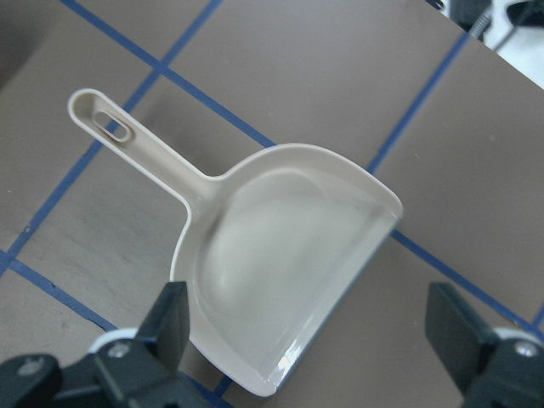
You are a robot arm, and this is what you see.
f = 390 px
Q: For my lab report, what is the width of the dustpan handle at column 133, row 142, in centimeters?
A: 3.6cm.
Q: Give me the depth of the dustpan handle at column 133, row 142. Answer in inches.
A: 15.3in.
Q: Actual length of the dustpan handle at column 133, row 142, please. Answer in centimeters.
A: 16.9cm.
